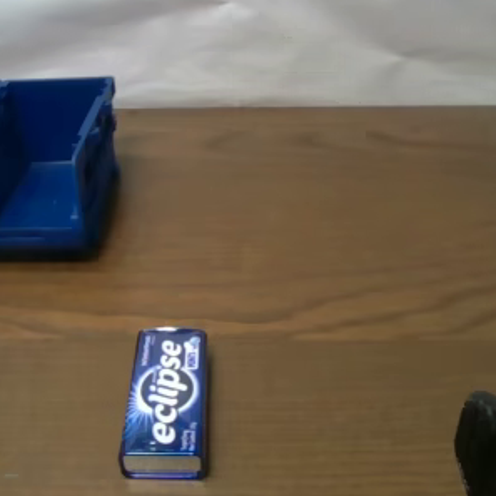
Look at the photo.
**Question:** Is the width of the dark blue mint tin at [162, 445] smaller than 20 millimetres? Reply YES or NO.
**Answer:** NO

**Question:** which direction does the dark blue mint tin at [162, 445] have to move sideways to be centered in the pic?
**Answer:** right

